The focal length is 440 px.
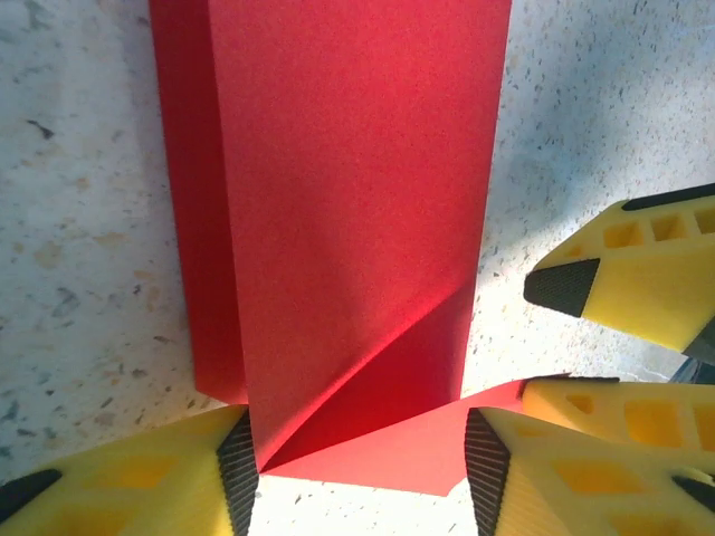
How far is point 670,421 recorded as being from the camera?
0.099m

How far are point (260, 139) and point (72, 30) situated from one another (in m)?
0.030

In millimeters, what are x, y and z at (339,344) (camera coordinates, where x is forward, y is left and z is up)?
(94, 4, -17)

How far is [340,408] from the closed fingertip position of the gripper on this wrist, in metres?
0.009

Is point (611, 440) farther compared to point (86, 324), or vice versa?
point (611, 440)

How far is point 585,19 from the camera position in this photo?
0.153m

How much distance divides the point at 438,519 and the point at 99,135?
19.5 centimetres

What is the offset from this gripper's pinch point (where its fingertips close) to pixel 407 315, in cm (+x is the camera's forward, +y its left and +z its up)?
(2.0, -1.2, 2.2)

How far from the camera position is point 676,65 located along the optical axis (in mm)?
222

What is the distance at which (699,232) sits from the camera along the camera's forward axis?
0.121 m

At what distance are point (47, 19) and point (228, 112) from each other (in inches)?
1.08

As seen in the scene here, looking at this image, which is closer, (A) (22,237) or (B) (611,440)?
(A) (22,237)

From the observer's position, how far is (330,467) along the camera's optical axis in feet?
0.346

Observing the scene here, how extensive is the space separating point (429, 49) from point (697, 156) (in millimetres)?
300

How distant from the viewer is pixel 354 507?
0.145 metres

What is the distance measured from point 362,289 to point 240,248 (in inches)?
1.31

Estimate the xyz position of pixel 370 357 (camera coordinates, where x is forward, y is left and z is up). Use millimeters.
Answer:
(104, -3, -22)

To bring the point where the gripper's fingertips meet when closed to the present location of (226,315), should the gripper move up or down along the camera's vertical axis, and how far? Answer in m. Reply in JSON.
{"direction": "up", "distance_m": 0.026}

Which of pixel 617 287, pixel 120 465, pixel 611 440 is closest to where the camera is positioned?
pixel 120 465

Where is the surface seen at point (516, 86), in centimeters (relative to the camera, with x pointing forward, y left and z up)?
(13.7, -5.1, 5.7)

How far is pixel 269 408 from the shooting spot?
0.083 metres

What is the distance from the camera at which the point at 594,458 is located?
6.7 cm

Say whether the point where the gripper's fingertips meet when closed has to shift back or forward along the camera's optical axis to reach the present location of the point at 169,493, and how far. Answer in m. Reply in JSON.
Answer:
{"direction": "back", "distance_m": 0.037}

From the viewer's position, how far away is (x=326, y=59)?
2.93 inches

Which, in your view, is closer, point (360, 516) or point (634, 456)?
point (634, 456)

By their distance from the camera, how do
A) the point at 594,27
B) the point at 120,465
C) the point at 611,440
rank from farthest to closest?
the point at 594,27
the point at 611,440
the point at 120,465

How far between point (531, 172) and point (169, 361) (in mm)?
135
